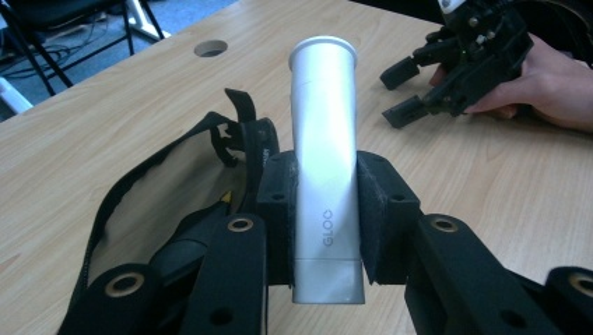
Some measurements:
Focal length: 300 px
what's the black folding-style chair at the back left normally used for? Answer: It's used for sitting on.
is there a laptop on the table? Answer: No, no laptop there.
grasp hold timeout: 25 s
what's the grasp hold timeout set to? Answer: 25 s
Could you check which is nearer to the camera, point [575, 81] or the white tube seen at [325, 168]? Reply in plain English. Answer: The white tube seen at [325, 168] is closer to the camera.
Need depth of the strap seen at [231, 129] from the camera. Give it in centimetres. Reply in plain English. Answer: 26.7 cm from the camera.
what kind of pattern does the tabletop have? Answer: It has a light wood grain pattern.
